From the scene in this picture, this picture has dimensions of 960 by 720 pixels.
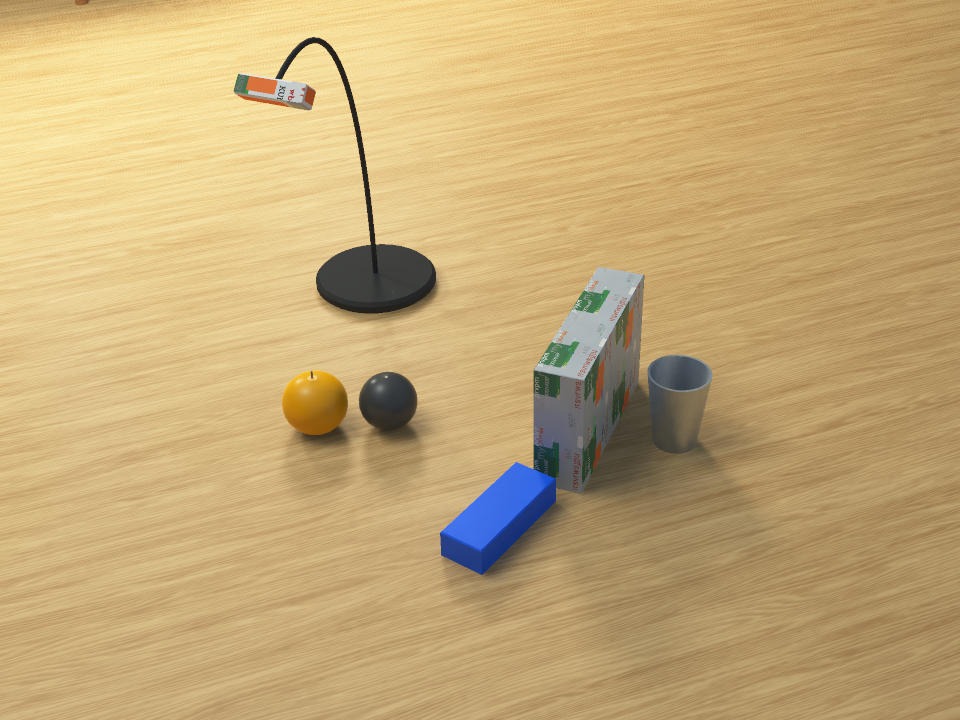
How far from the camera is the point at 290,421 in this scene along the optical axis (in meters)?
1.547

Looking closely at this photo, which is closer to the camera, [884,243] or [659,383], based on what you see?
[659,383]

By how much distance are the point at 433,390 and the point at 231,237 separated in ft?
1.667

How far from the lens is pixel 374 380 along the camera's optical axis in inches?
60.92

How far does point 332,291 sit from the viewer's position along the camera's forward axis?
5.928 ft

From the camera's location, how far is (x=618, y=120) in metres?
2.285

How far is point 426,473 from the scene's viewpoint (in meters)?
1.510

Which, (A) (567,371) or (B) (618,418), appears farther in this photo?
(B) (618,418)

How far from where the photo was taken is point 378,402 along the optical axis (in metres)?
1.533

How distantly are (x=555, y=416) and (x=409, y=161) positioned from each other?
0.864 m

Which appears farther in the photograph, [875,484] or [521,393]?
[521,393]

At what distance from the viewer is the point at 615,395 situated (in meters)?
1.537

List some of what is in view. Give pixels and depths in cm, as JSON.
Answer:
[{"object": "block", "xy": [498, 518], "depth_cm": 139.1}, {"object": "box", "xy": [587, 378], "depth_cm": 139.4}]

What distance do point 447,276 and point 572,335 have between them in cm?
44.9

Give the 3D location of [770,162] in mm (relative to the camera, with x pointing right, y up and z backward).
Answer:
(471, 321, -2139)

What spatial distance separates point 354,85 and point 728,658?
1.488 metres

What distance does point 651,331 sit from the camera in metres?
1.740

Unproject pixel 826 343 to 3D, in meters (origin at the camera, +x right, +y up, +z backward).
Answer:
(0.449, 0.021, -1.708)
